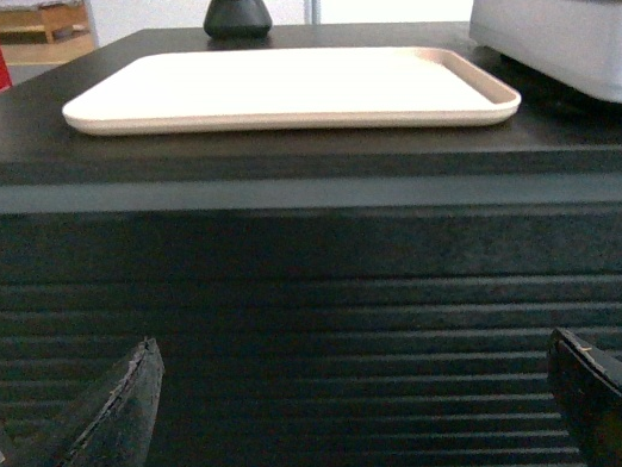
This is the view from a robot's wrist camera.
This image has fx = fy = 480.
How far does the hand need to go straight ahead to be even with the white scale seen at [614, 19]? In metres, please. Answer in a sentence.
The fingertips would draw even with the white scale seen at [614, 19] after a forward move of 0.232 metres.

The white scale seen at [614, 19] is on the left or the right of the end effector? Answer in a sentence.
In this image, the white scale seen at [614, 19] sits on the gripper's right.

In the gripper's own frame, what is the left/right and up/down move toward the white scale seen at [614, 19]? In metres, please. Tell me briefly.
It's 0.173 metres right and 0.038 metres up.

